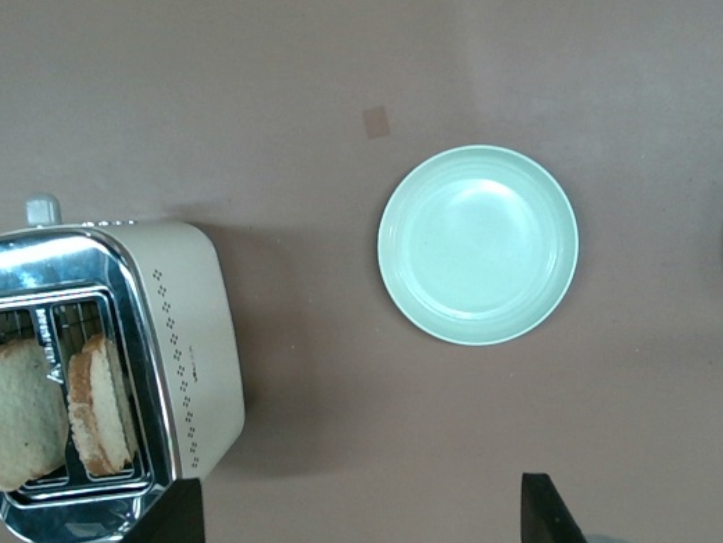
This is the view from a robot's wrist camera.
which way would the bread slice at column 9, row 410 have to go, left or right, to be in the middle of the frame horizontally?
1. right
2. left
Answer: 1.
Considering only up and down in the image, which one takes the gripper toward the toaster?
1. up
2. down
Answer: 1.
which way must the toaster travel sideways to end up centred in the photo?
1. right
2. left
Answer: 1.
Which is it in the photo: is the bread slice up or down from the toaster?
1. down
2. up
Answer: 1.
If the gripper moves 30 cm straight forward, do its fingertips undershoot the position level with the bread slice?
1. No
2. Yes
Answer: 1.
